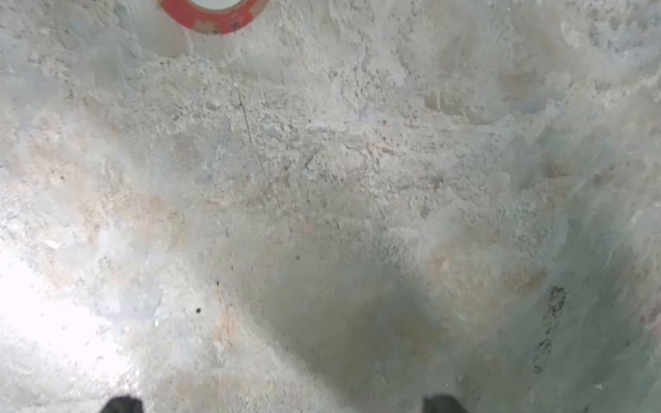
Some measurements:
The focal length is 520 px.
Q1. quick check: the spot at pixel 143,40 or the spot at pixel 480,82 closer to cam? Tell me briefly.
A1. That would be the spot at pixel 143,40.

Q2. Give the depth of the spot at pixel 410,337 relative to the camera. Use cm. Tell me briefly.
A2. Roughly 26.0 centimetres.

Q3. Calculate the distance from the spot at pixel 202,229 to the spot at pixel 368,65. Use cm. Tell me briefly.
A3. approx 7.9 centimetres

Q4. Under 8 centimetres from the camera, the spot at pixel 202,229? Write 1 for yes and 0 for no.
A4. 0

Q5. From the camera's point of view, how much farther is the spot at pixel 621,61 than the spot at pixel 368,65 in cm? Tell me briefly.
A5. Depth difference is 7.8 centimetres.

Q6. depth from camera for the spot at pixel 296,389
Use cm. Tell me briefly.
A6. The depth is 23.3 centimetres.

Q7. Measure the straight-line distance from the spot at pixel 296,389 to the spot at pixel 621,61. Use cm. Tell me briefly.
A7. My estimate is 20.9 centimetres.

